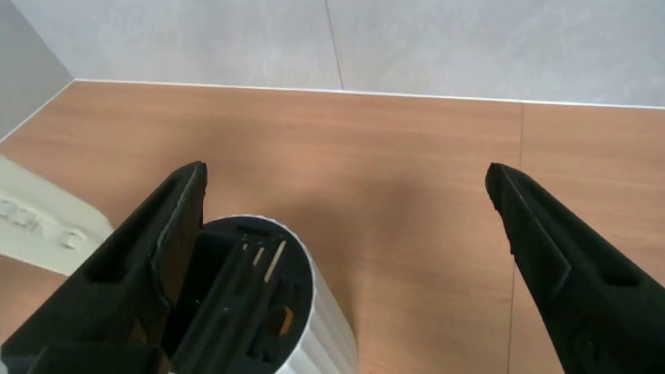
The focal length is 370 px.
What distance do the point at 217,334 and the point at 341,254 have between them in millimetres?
261

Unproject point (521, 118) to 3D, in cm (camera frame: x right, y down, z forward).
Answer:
(30.4, -11.2, 60.4)

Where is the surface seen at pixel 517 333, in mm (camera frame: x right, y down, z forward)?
(194, 154, 398)

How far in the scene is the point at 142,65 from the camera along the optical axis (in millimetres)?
860

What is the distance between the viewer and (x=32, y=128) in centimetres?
89.5

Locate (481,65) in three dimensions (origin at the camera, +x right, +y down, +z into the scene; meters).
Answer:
(0.243, -0.199, 0.610)

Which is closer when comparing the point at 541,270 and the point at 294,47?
the point at 541,270

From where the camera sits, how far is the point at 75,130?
2.788ft

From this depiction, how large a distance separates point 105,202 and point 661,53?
2.949ft

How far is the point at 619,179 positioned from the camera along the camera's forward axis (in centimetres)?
49.9

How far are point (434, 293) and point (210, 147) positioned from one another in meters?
0.48

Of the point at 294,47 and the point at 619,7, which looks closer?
the point at 619,7

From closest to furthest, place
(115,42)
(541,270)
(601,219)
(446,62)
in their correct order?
(541,270)
(601,219)
(446,62)
(115,42)

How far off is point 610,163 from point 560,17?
214 millimetres

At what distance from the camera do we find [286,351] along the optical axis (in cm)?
23.8

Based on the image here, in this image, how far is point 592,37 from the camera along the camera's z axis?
0.53 metres

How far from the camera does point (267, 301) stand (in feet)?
0.86

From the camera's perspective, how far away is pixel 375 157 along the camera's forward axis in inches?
23.71

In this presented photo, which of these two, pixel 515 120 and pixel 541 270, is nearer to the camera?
pixel 541 270

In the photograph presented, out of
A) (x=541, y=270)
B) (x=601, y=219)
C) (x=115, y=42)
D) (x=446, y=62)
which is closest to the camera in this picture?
(x=541, y=270)

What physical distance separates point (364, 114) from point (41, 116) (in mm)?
843

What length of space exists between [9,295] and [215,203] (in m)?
0.34

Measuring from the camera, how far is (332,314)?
1.019 ft
